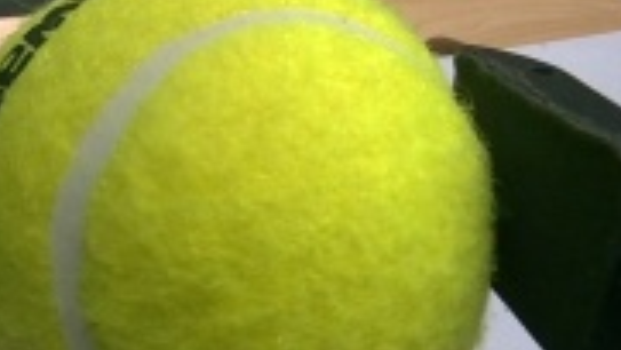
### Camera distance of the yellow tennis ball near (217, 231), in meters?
0.059 m

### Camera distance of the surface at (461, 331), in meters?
0.077 m

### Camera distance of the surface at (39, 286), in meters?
0.060 m

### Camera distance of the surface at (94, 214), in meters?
0.058 m

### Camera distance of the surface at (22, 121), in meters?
0.062 m

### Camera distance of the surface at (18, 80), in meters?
0.064 m

